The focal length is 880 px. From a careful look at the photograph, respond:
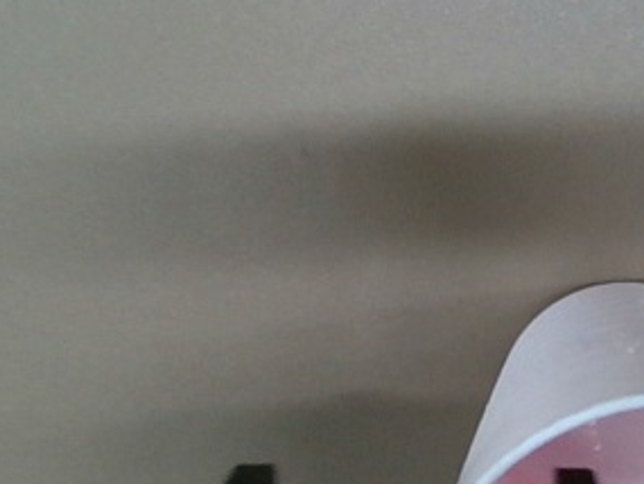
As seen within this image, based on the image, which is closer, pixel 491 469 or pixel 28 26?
pixel 491 469

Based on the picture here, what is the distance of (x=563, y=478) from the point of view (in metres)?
0.151

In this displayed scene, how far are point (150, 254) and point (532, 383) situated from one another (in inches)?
4.07

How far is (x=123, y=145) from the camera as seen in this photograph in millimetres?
211

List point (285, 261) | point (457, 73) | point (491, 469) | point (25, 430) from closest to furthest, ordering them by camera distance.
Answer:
point (491, 469) → point (457, 73) → point (285, 261) → point (25, 430)

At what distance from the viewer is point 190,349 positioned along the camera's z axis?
0.726ft

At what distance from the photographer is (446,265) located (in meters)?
0.202

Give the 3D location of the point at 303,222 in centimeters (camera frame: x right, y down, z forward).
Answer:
(-0.4, -0.5, 20.7)

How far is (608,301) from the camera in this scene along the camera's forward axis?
7.11 inches

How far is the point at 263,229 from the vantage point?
20.9 cm

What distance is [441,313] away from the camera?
20.5 centimetres

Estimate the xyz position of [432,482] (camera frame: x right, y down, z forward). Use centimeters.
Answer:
(2.8, 5.9, 21.7)

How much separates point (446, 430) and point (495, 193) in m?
0.060

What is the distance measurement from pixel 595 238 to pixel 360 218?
0.177ft

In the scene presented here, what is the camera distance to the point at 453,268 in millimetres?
202

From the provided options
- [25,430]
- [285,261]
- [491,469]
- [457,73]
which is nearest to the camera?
[491,469]

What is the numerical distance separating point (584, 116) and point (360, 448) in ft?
0.318

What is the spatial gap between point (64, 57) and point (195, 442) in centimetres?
9.7

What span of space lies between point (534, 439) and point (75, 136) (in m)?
0.136

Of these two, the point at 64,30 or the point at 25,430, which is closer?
the point at 64,30

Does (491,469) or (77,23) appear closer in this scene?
(491,469)

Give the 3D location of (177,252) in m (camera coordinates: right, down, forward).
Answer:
(-0.033, 0.002, 0.215)

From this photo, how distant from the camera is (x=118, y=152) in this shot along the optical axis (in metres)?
0.212
